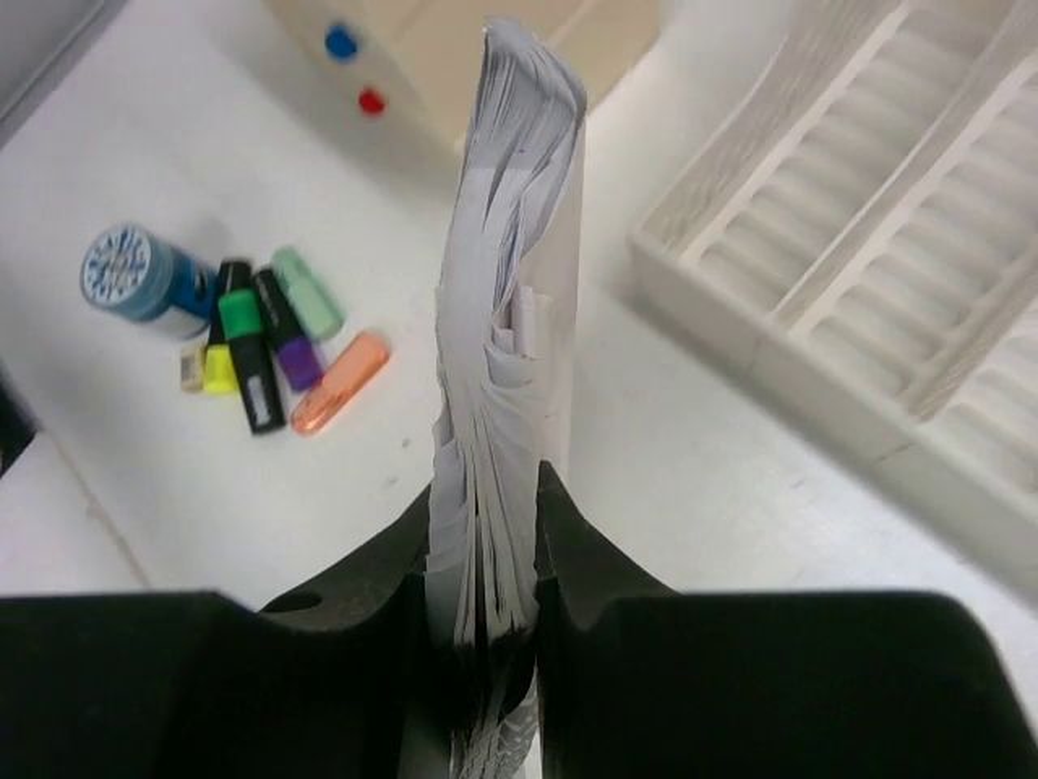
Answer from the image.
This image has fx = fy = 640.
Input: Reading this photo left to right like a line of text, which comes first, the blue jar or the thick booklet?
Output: the blue jar
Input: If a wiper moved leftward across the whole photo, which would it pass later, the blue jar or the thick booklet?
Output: the blue jar
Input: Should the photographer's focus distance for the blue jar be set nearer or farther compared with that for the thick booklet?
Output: farther
